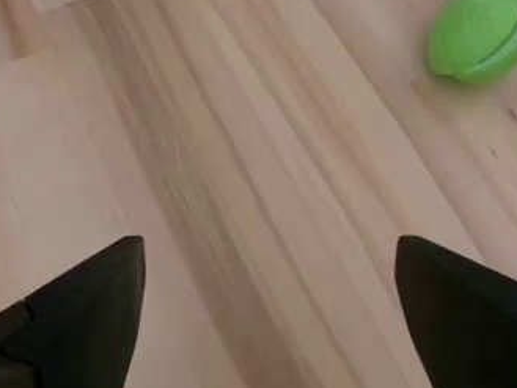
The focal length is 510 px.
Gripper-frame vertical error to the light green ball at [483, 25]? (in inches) 1.2 inches up
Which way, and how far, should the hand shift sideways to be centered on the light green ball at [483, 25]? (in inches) 5.0 inches to the right
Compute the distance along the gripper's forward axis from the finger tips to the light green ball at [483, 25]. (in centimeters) approx. 19.3 centimeters
